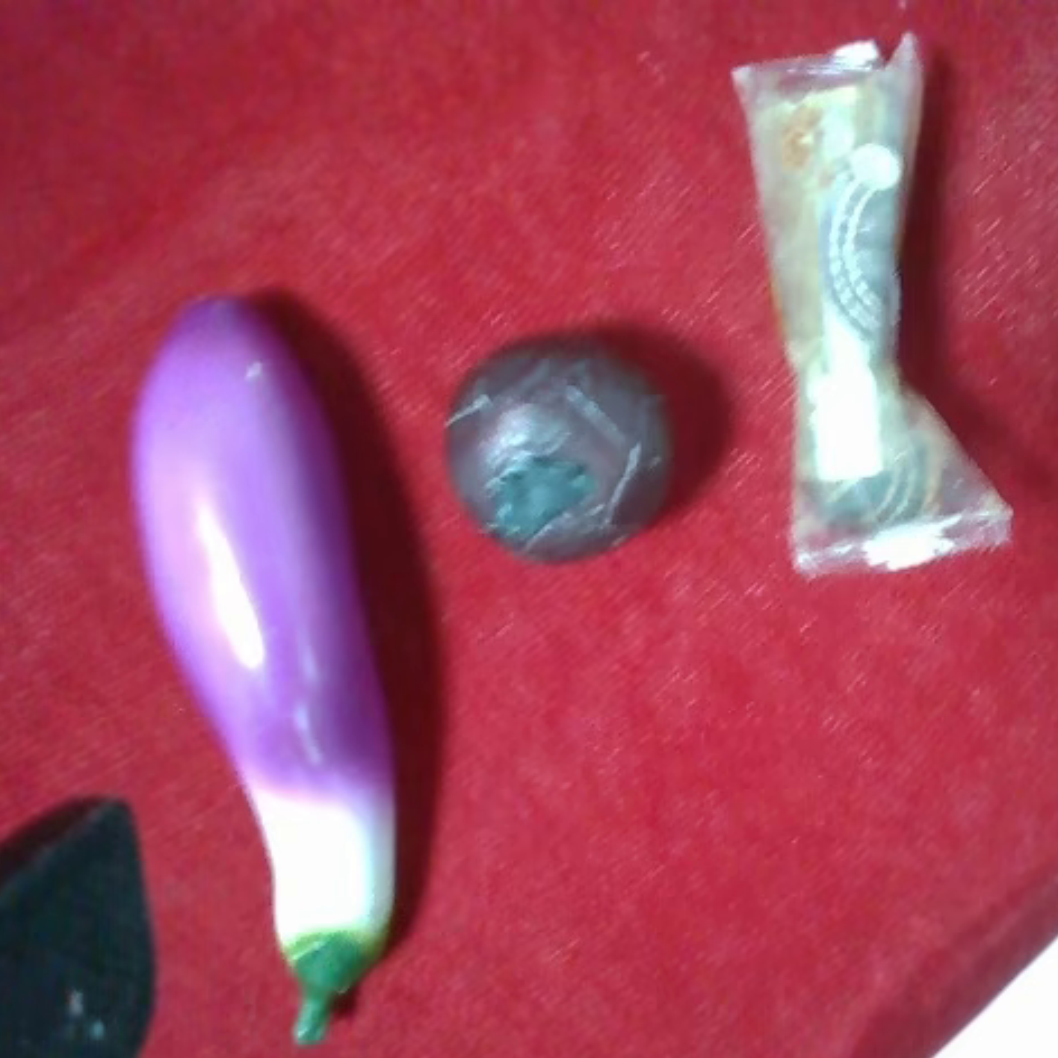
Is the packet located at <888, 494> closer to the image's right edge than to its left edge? Yes
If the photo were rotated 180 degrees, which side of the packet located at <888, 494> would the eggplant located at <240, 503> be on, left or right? Right
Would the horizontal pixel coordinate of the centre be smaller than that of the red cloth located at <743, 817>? Yes
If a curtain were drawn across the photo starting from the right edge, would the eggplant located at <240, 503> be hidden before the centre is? No
